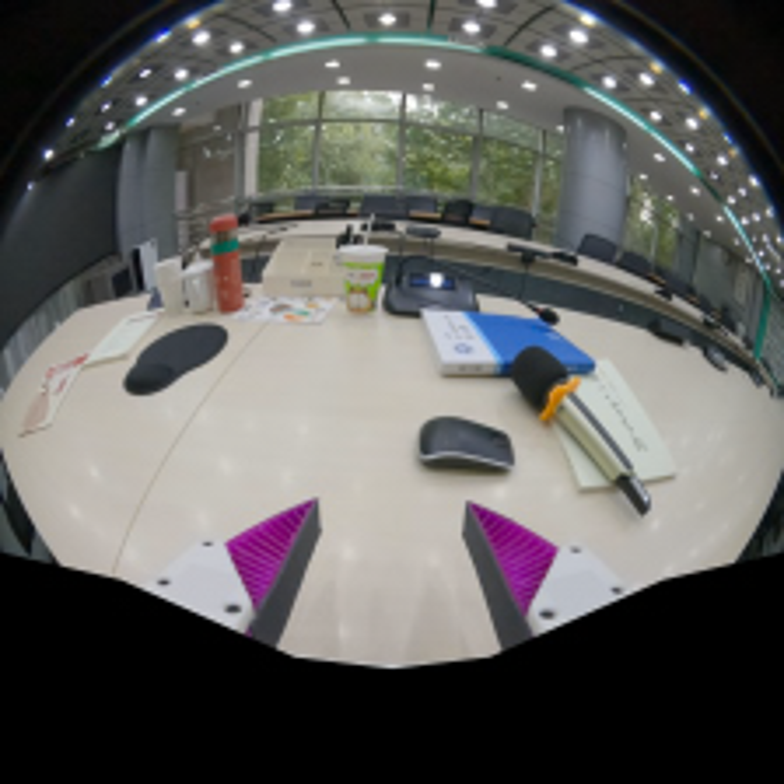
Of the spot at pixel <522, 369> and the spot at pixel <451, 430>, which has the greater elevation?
the spot at pixel <522, 369>
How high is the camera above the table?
24.7 cm
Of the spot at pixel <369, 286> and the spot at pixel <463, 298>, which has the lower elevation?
the spot at pixel <463, 298>
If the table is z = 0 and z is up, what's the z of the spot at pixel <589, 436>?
3.5 cm
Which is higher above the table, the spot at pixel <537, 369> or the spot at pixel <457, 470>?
the spot at pixel <537, 369>
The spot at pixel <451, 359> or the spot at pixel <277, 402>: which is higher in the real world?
the spot at pixel <451, 359>
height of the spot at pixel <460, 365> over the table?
2.0 cm
